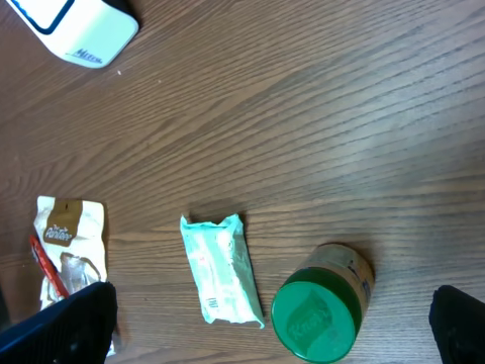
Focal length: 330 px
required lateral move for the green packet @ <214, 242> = left
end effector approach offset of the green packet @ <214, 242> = 205 mm
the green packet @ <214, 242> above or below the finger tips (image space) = above
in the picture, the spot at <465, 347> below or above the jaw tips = below
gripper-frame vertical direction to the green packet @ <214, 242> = down
